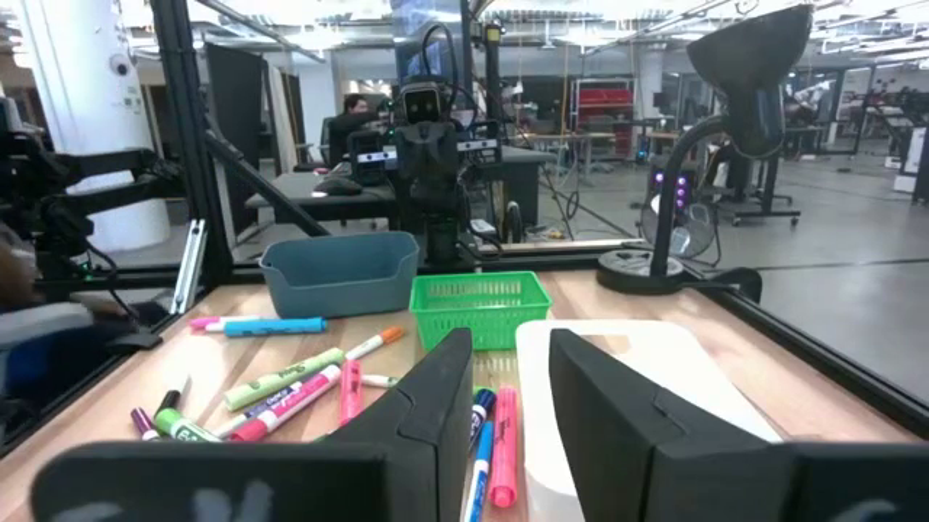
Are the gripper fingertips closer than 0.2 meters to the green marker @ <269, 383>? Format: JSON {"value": false}
